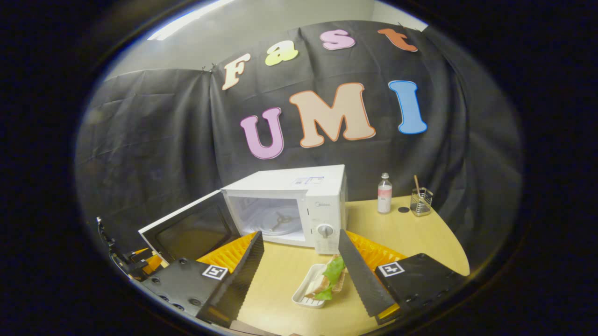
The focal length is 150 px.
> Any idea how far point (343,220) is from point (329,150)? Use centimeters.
41.1
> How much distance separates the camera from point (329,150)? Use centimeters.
68.8
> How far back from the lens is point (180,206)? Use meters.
0.790
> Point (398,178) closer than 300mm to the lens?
no
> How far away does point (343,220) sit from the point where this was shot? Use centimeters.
37.2
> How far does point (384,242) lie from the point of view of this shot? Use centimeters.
37.2
